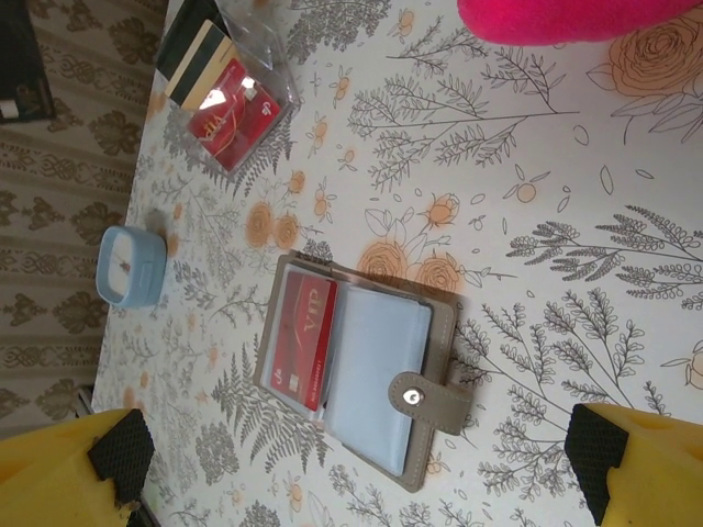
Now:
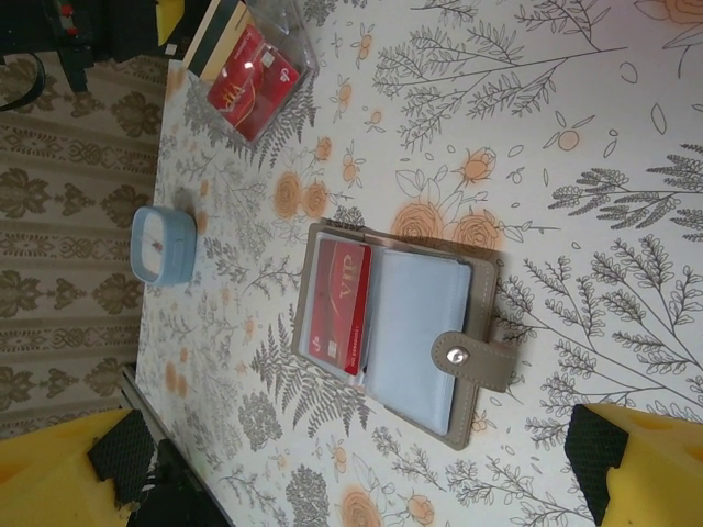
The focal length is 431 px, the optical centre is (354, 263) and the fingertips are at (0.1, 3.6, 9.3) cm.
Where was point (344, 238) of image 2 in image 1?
[311, 272]
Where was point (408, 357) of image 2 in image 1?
[367, 395]
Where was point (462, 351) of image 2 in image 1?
[419, 392]
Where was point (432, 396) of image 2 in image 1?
[389, 436]
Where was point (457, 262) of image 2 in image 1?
[418, 303]
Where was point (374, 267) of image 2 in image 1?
[338, 302]
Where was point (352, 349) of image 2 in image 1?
[313, 384]
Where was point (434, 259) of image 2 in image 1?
[396, 299]
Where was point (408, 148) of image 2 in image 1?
[377, 188]
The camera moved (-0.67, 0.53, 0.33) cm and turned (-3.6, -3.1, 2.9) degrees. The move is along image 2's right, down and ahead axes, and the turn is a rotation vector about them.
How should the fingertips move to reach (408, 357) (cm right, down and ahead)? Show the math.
Same point in image 1: (367, 395)
Lens distortion: small
Corrected for the turn = (367, 395) rotated by (3.6, 3.1, -2.9) degrees = (396, 365)
Shift in x = 396 − 408 = -12 px
Pixels from centre = 396 − 354 = 42 px
Depth = (focal length × move right − pixels from centre × move ahead) / shift = (431 × (-0.67) − 42 × 0.33) / (-12) = (-288.77 − 13.86) / (-12) = -302.63 / (-12) = 25.2 cm
Right of the camera = (x − centre x) × depth / focal length = (408 − 354) × 25.2 / 431 = 3.2 cm
Down from the camera = (y − centre y) × depth / focal length = (357 − 263) × 25.2 / 431 = 5.5 cm
From the fingertips = (right, down, depth) − fingertips = (3.2, 5.5, 25.2) − (0.1, 3.6, 9.3) = (3.1, 1.9, 15.9) cm
If I closed now, would that point be between the fingertips? no
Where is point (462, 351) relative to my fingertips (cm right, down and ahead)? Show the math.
Same point in image 1: (419, 392)
Lens distortion: small, but the shift is too small to rely on once the turn is undone
Estimated depth ≈ 20.2 cm
Right of the camera = (x − centre x) × depth / focal length = (462 − 354) × 20.2 / 431 = 5.1 cm
Down from the camera = (y − centre y) × depth / focal length = (351 − 263) × 20.2 / 431 = 4.1 cm
From the fingertips = (right, down, depth) − fingertips = (5.1, 4.1, 20.2) − (0.1, 3.6, 9.3) = (5.0, 0.5, 10.9) cm
If I closed now, would that point be between the fingertips? no
